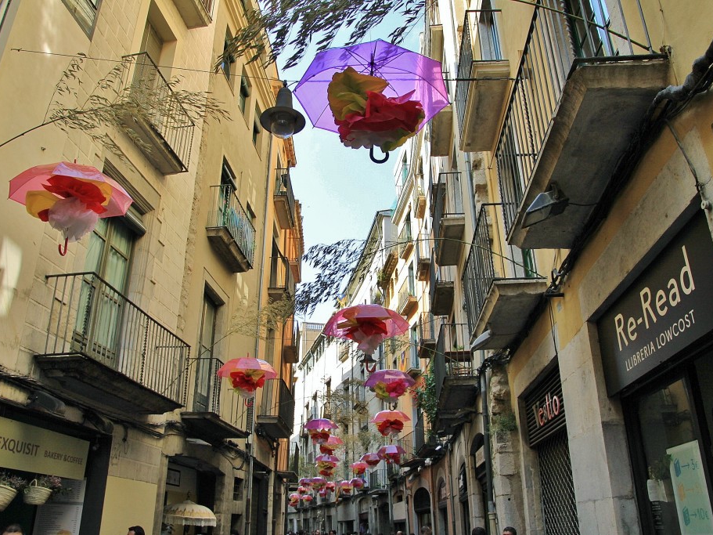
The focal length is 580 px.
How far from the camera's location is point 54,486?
243 inches

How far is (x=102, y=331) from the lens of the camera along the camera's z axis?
7460mm

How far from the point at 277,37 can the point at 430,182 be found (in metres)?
15.2

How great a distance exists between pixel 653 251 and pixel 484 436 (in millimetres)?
6396

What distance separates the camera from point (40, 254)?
20.5 feet

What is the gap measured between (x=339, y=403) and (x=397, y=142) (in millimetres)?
34288

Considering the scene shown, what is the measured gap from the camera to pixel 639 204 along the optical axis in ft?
13.2

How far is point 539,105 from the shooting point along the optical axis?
199 inches

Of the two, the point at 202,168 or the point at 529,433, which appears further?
the point at 202,168

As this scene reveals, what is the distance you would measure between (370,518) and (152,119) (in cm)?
3096

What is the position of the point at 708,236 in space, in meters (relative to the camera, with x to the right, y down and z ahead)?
(1.99, -0.17, 3.32)

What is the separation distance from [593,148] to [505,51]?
4.78 meters

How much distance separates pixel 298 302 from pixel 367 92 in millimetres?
1845

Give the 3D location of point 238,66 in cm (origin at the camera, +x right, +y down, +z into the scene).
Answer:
(-303, -516, 1483)

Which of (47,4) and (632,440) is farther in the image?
(47,4)

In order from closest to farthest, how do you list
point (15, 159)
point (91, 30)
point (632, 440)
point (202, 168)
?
1. point (632, 440)
2. point (15, 159)
3. point (91, 30)
4. point (202, 168)

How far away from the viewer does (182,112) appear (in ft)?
19.5

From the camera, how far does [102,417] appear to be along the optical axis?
7027 millimetres

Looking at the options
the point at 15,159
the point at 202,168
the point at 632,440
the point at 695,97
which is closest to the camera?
the point at 695,97

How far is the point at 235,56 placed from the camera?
4.37 metres

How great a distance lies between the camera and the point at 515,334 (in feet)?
25.4

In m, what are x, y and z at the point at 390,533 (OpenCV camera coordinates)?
(1.72, 13.62, 29.77)

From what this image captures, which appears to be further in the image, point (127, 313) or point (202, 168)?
point (202, 168)
